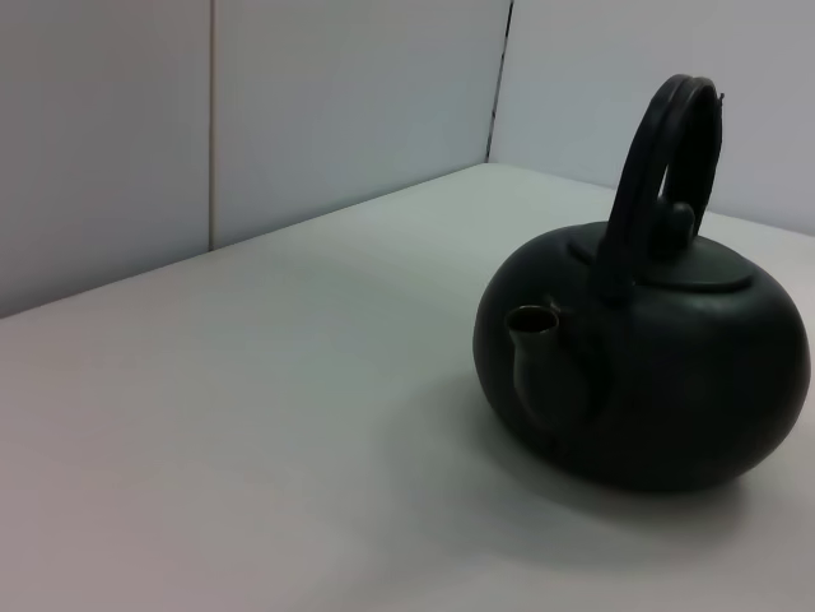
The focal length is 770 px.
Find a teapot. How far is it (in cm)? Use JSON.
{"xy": [650, 370], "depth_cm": 27.4}
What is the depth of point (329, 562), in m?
0.26
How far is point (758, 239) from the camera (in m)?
0.67
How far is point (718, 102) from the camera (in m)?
0.31
